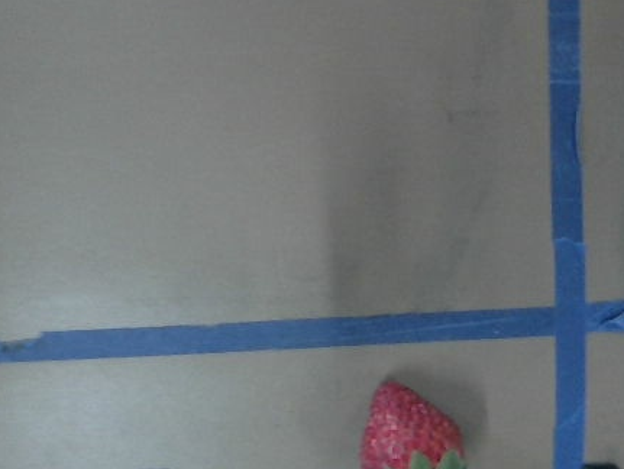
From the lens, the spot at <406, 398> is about 20.4 cm away.
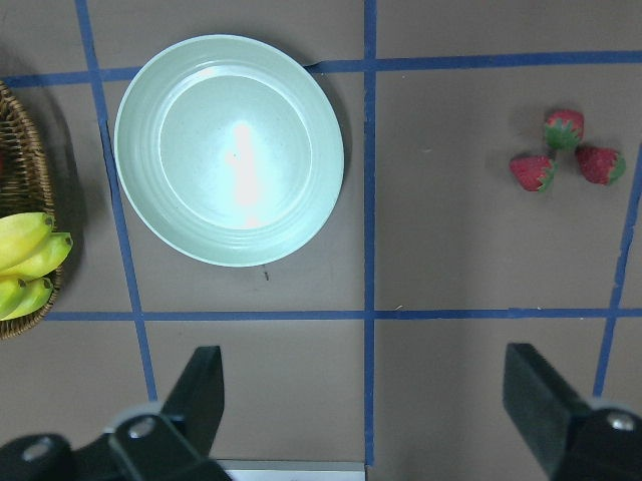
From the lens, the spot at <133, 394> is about 51.9 cm away.
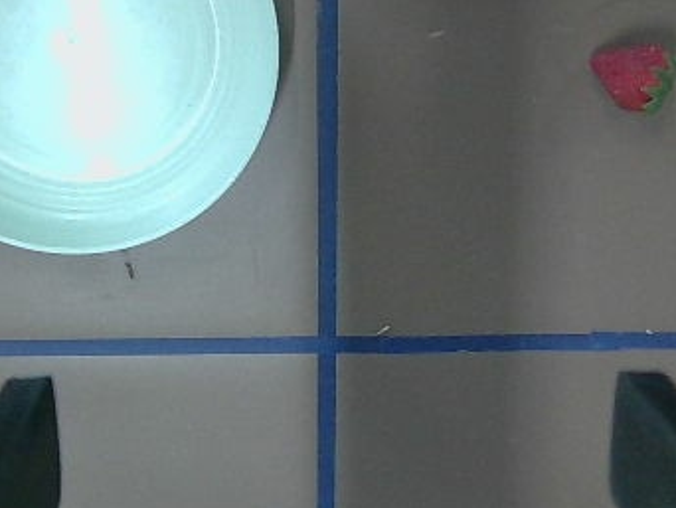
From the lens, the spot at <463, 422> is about 51.7 cm away.
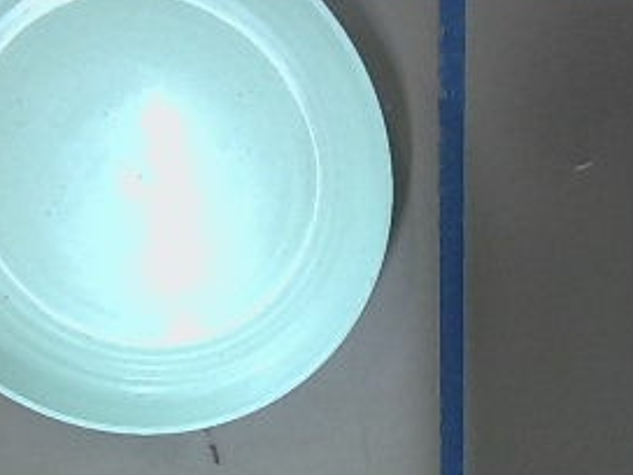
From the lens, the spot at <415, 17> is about 41.2 cm away.
